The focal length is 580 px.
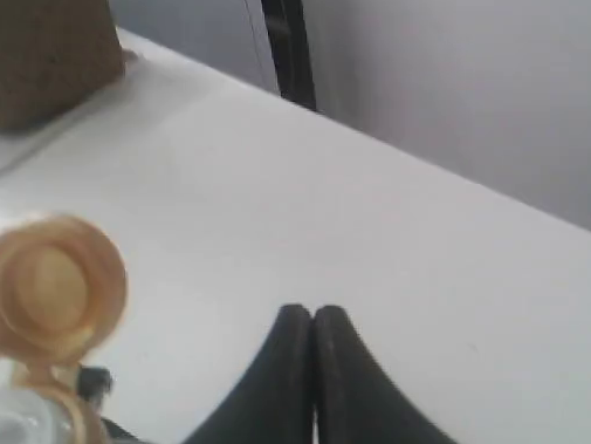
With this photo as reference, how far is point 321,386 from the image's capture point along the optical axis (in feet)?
0.29

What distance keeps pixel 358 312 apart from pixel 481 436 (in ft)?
0.36

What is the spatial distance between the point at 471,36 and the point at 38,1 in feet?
1.81

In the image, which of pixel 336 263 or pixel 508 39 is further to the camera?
pixel 508 39

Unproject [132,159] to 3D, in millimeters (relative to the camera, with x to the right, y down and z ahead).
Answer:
(-154, -59, 547)

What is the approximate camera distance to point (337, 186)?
0.49 meters

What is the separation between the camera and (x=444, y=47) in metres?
0.84

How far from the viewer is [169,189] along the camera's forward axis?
0.51 meters

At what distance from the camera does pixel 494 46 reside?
2.564 feet

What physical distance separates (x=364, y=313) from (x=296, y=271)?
62 mm

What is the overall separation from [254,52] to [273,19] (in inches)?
3.44

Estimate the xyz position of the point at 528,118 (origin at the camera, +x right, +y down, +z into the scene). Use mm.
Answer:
(337, -149, 828)

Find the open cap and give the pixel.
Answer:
(45, 287)

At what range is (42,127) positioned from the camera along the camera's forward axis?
59.7 centimetres

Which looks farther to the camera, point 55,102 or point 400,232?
point 55,102

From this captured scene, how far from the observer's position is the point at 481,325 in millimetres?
390

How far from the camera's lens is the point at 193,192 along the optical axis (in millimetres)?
506

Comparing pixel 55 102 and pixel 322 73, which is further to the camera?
pixel 322 73
